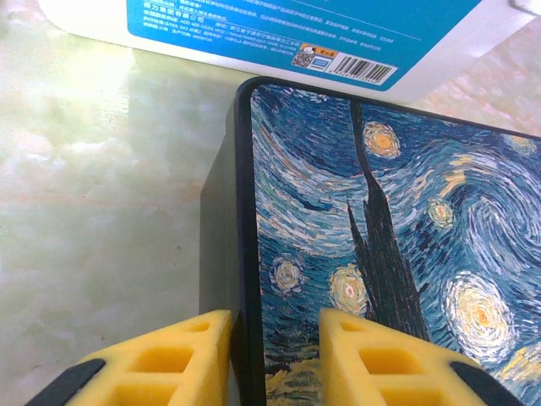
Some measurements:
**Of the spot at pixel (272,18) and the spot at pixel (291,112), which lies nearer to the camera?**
the spot at pixel (291,112)

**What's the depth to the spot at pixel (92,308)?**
~15.0 cm

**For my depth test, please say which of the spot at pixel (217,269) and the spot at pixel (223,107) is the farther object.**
the spot at pixel (223,107)

